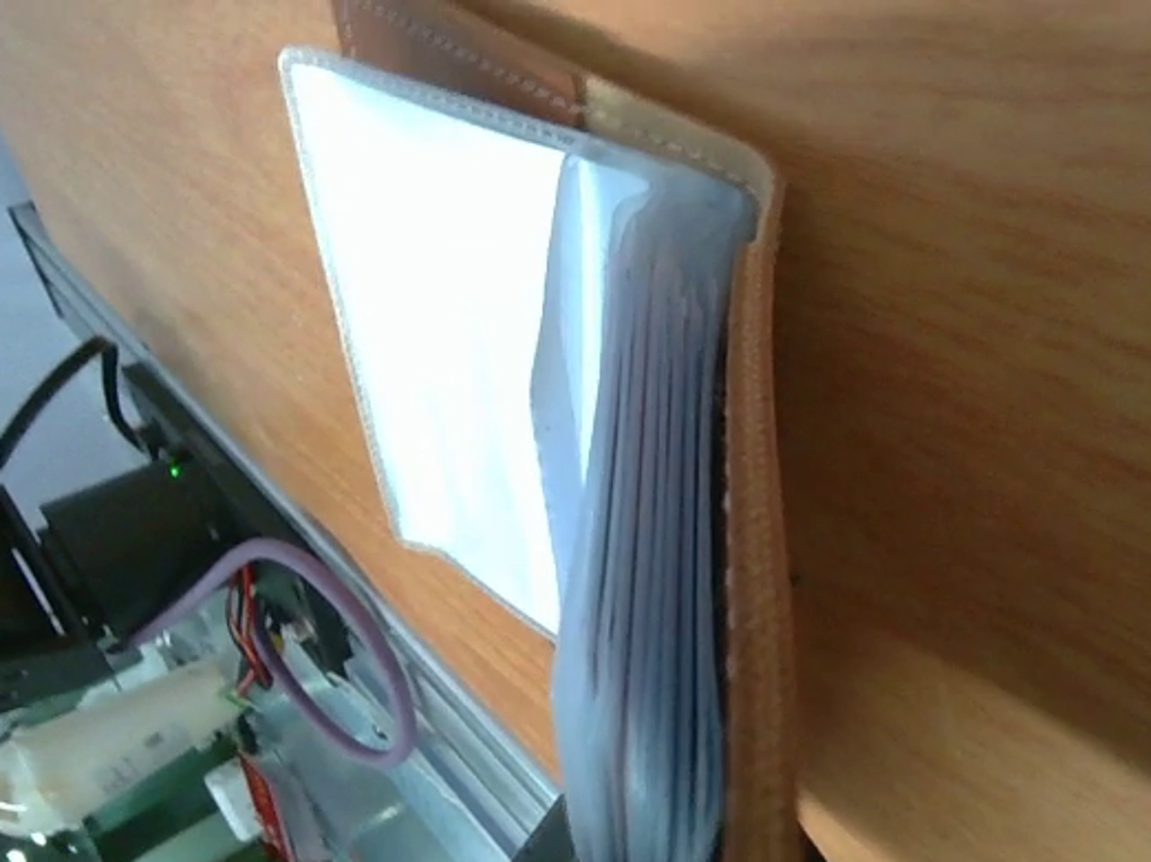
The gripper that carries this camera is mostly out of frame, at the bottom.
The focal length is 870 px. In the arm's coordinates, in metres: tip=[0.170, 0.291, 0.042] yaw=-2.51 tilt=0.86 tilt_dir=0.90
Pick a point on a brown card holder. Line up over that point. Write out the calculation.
Brown card holder: pixel (433, 42)
Spot straight below the gripper: (865, 675)
Offset right in the image ≈ -0.084 m
Offset up in the image ≈ 0.065 m
Image right, in the arm's axes = (cos(yaw), sin(yaw)) = (cos(-2.51), sin(-2.51)) = (-0.807, -0.590)
Image up, in the arm's axes = (-sin(yaw), cos(yaw)) = (0.590, -0.807)
Move = offset right × image right + offset up × image up = -0.084 × (-0.807, -0.590) + 0.065 × (0.590, -0.807) = (0.106, -0.003) m
New position = tip + move = (0.170, 0.291) + (0.106, -0.003) = (0.276, 0.288) m
Length of the move = √(0.106² + (-0.003)²) = 0.106 m
Lined up to begin with (within 0.02 m)? 0.106 ≥ 0.02, so no
